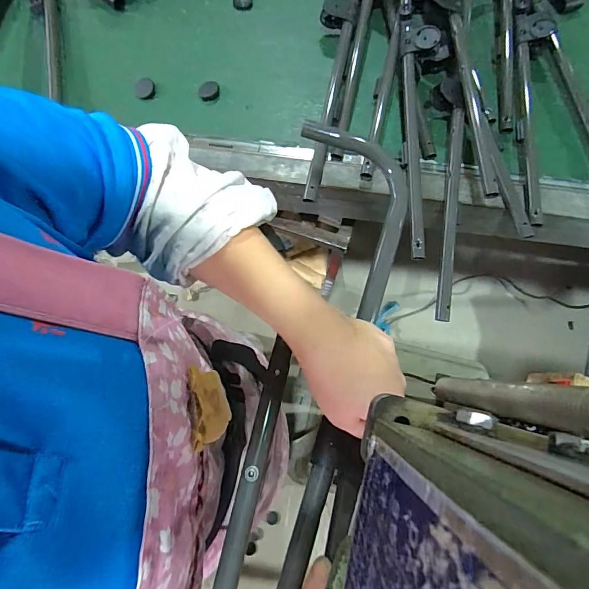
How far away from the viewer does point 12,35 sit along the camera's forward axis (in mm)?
644

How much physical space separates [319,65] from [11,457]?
2.177 feet

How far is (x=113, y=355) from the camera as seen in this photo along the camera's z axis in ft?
0.633

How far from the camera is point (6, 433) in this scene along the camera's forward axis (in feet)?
0.523

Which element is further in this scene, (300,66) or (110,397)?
(300,66)

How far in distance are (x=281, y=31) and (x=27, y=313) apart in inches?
25.96

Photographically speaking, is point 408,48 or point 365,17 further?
point 365,17

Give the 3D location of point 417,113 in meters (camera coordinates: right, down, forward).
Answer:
(0.202, -0.297, 0.587)

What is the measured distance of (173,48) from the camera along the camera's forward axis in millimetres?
612

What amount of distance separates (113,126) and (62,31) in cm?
57.3

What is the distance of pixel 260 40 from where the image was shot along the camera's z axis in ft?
2.036

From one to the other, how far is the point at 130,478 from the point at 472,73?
748 mm

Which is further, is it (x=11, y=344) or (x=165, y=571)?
(x=165, y=571)

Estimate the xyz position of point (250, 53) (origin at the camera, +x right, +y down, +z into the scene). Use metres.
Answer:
(-0.074, -0.412, 0.617)

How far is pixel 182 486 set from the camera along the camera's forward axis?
0.228 metres

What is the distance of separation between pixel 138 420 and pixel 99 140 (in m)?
0.195

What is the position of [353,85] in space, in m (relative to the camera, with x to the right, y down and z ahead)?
(0.101, -0.357, 0.611)

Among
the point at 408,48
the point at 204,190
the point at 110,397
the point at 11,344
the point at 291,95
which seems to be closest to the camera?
the point at 11,344

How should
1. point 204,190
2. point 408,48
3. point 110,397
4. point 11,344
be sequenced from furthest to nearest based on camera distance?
point 408,48 > point 204,190 > point 110,397 > point 11,344

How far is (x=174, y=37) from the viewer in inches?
24.29

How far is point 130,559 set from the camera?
178 mm

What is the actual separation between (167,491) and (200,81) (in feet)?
1.997

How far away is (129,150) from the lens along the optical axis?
0.285 metres
